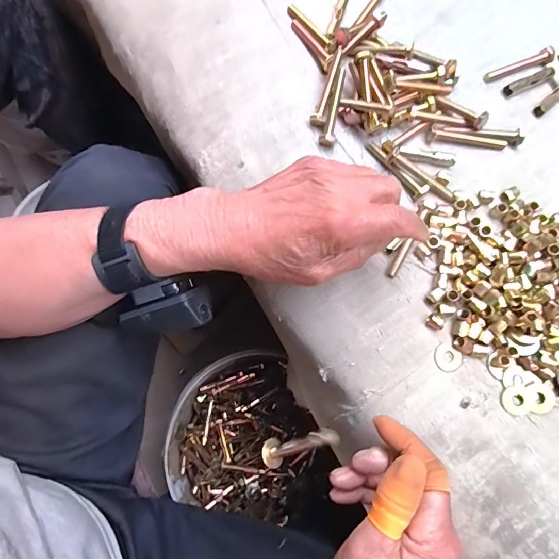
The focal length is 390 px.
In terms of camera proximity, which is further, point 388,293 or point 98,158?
point 98,158

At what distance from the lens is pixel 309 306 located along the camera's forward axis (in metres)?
0.307

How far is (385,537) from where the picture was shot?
0.698 ft

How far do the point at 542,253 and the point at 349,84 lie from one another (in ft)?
0.692

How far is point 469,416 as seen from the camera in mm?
279

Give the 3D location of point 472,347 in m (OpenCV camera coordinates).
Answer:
(0.144, 0.051, 0.291)

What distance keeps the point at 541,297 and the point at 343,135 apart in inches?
7.91

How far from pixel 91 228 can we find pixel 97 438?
21.9 centimetres

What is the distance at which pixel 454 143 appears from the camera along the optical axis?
338 millimetres

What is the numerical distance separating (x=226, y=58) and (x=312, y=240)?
8.92 inches

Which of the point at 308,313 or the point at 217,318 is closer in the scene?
the point at 308,313

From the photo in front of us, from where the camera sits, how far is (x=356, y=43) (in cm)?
35.4

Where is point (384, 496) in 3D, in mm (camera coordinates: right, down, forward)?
(60, 124, 221)

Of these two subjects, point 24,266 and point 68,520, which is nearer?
point 24,266

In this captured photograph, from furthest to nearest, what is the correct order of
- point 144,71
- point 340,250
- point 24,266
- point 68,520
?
point 144,71 → point 68,520 → point 24,266 → point 340,250

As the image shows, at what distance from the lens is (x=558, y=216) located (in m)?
0.316

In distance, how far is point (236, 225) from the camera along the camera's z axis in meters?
0.247

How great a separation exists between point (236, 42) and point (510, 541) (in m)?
0.448

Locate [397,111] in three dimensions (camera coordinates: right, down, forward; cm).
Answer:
(10.3, -14.7, 34.3)

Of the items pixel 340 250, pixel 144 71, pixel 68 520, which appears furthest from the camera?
pixel 144 71

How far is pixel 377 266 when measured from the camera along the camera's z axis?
1.022ft

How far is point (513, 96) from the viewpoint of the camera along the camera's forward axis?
34.3 centimetres

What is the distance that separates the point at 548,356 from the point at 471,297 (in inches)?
2.59
